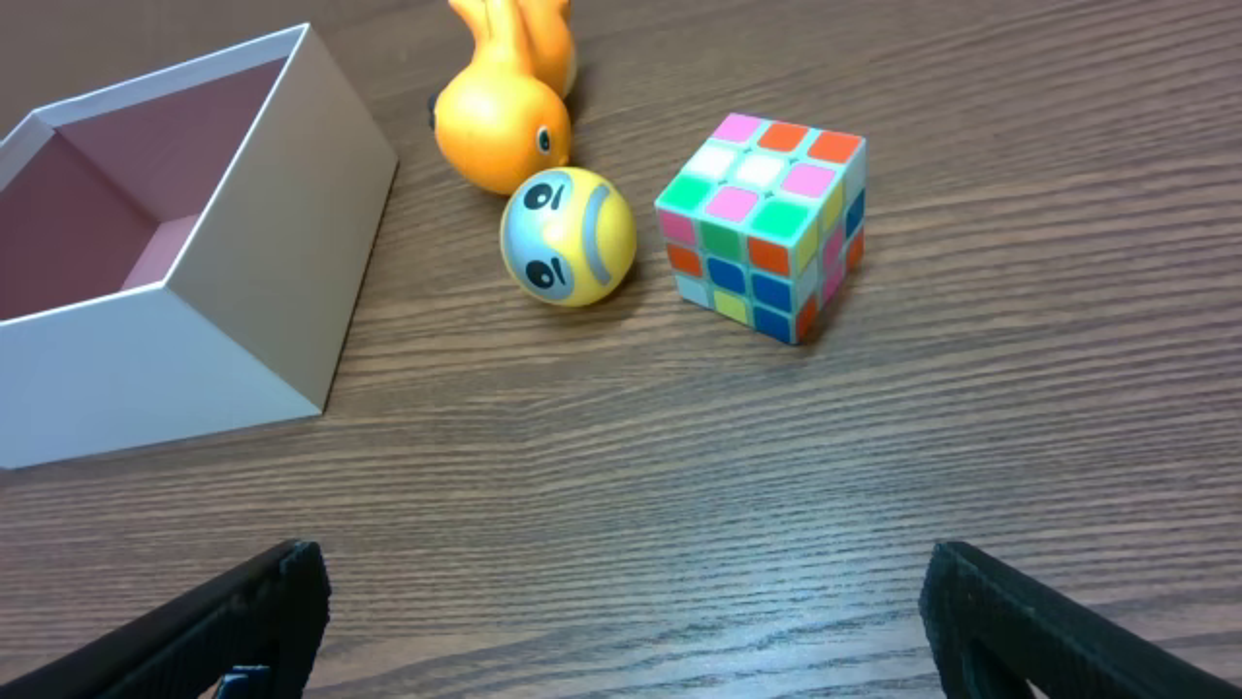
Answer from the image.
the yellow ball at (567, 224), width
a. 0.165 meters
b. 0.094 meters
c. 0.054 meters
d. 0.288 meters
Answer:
c
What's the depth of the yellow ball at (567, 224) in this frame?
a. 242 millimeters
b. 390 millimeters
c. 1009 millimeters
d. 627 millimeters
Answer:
a
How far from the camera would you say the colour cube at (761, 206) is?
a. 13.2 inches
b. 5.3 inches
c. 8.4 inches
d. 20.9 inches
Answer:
c
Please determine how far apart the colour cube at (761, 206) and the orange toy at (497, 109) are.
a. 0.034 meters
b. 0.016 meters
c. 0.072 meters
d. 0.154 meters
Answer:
d
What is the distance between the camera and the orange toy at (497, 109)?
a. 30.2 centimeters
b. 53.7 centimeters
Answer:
a
